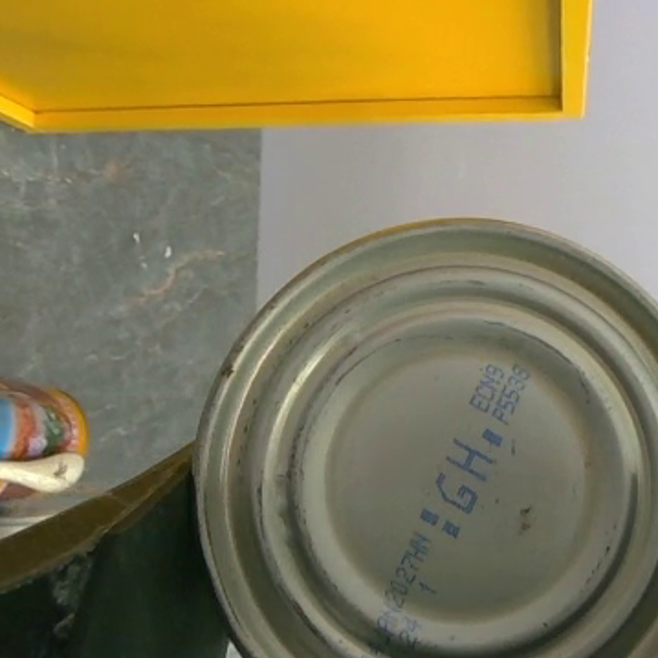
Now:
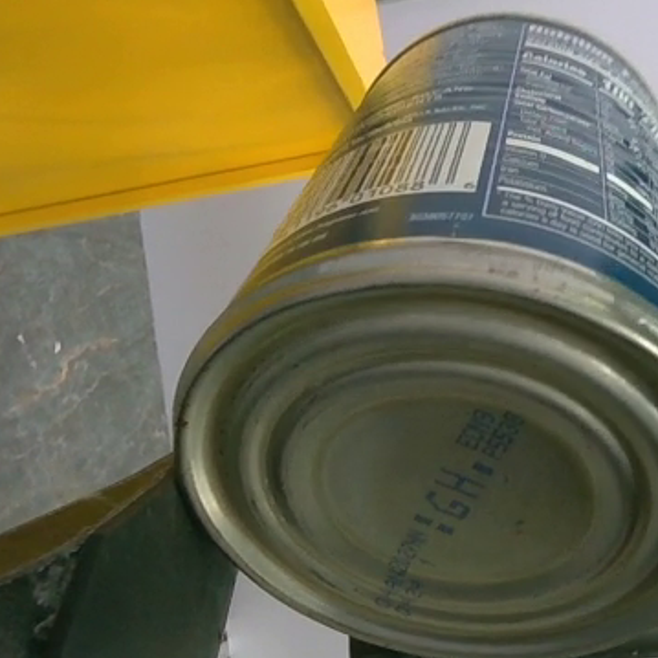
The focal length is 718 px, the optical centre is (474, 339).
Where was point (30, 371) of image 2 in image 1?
[140, 272]
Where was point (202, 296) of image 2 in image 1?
[309, 222]
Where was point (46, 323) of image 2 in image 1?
[161, 225]
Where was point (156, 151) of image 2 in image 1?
[328, 64]
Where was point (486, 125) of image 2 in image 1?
moved
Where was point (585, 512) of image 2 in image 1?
moved
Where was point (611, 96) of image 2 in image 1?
out of view
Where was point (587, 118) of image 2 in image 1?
out of view
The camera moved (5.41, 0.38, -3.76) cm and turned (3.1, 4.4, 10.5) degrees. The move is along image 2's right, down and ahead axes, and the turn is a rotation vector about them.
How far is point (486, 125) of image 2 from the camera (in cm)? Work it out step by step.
Match in image 1: it moved, so can't triangulate
Depth ≈ 11.5 cm
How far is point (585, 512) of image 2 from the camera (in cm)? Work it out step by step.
Match in image 1: it moved, so can't triangulate
Depth ≈ 10.4 cm
